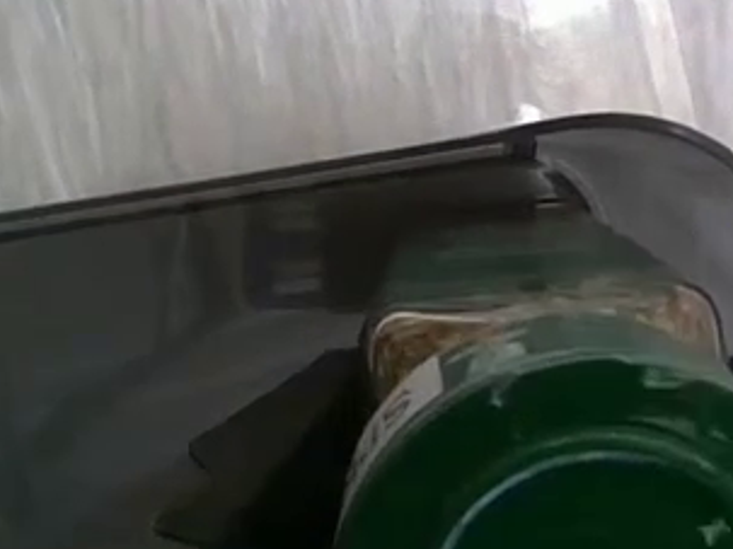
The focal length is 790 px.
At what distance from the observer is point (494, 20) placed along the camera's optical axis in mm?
163

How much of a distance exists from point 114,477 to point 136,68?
0.092 m

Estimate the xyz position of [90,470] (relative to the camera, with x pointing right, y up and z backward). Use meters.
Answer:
(-0.062, -0.045, -0.190)

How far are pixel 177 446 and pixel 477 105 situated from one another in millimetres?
103

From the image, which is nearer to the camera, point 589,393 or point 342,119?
point 589,393

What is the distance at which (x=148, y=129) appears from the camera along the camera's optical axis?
175 mm

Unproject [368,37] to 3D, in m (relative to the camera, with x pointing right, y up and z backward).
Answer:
(0.001, 0.050, -0.166)

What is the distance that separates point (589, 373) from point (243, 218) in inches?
4.86

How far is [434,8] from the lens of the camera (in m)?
0.164

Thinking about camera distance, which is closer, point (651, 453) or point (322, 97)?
point (651, 453)

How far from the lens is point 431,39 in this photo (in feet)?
0.540

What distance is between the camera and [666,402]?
6.1cm

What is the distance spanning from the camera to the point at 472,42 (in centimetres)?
16.4

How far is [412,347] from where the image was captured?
8.6cm

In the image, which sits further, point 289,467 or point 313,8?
point 313,8

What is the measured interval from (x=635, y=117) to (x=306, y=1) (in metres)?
0.074

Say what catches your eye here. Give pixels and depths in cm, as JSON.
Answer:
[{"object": "round green-lidded jar", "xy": [586, 513], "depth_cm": 6.1}]

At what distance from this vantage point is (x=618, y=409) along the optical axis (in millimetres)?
61
